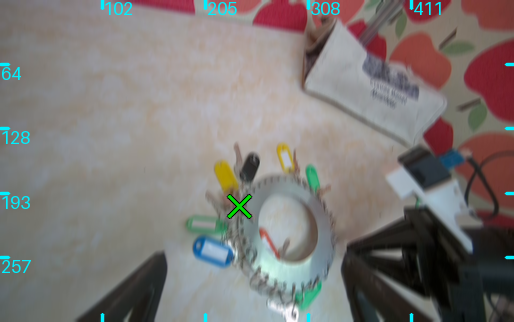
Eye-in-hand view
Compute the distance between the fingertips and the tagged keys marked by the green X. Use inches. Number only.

5.8

